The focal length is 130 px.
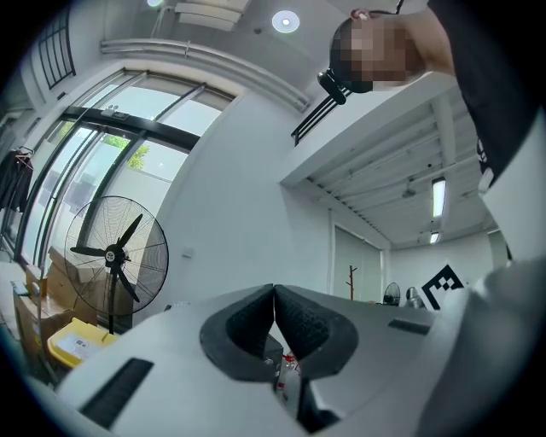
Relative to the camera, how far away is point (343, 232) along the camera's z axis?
269.8cm

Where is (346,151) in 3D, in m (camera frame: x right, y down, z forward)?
(0.984, -0.894, 1.463)

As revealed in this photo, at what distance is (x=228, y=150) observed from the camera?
5.231 ft

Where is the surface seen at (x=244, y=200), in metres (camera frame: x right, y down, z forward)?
(-0.350, -0.226, 1.552)

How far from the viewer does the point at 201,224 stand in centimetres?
122.9

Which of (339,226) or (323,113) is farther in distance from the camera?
(339,226)

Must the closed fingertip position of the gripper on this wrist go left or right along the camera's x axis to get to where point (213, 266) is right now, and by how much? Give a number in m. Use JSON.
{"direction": "left", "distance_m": 0.605}

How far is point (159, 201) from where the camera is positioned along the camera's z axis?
4.298ft

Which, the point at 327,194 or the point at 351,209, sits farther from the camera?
the point at 351,209

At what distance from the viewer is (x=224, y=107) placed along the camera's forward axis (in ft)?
7.320

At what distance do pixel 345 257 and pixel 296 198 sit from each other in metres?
1.765

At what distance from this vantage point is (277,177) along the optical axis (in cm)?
192.9

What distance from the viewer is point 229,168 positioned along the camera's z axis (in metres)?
1.548

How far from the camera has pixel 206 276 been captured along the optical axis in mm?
1129

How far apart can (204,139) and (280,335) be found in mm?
2752

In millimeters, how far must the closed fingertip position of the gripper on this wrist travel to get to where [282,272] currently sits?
1609

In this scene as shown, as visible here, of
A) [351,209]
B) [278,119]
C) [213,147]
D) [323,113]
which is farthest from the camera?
[351,209]

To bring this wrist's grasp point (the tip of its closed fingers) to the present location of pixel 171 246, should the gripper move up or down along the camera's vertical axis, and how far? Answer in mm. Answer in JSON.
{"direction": "down", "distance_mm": 211}

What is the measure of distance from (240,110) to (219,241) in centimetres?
230.9

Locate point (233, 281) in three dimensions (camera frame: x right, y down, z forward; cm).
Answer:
(-41.7, 66.4, 125.0)

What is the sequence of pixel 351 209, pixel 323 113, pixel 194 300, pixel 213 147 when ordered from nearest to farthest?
pixel 194 300 → pixel 213 147 → pixel 323 113 → pixel 351 209

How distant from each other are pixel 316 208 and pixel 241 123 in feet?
6.513

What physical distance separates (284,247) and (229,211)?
836 millimetres

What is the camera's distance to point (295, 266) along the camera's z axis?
170.1 cm

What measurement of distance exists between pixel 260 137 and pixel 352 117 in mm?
1512

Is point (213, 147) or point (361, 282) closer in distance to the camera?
point (213, 147)

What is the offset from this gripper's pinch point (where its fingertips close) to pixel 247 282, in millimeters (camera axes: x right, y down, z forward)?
(-284, 650, 1214)
